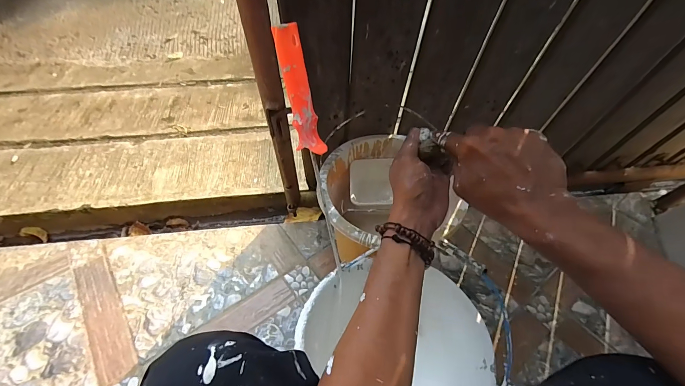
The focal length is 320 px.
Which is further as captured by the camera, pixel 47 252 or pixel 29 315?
pixel 47 252

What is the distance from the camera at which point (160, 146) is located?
41.81 inches

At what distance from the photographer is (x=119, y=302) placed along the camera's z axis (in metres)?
0.726

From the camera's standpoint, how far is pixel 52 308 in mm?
713

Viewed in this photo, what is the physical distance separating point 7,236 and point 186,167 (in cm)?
53.4

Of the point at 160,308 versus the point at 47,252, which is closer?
the point at 160,308

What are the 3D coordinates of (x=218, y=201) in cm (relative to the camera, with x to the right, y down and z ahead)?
(-36.9, 2.6, 94.7)

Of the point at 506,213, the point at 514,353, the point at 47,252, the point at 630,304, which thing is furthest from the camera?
the point at 47,252

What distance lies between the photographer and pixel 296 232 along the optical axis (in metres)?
0.854

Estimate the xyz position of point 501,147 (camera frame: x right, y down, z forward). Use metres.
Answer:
(0.153, -0.044, 0.307)

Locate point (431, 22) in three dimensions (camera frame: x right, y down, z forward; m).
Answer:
(0.145, -0.275, 0.516)

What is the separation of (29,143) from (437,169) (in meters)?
1.325

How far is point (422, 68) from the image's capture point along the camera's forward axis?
1.912 feet

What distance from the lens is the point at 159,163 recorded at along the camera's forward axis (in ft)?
3.324

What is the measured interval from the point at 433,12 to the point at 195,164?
823mm

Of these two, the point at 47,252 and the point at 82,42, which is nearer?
the point at 47,252

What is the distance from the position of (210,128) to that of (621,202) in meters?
1.311

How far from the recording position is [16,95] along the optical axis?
1.197m

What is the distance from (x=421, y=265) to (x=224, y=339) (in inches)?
8.38

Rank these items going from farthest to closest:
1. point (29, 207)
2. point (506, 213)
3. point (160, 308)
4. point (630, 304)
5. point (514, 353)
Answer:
point (29, 207) → point (160, 308) → point (514, 353) → point (506, 213) → point (630, 304)

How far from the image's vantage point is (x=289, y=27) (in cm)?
36.2

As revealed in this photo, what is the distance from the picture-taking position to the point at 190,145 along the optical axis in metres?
1.069

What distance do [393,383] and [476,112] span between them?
592 mm
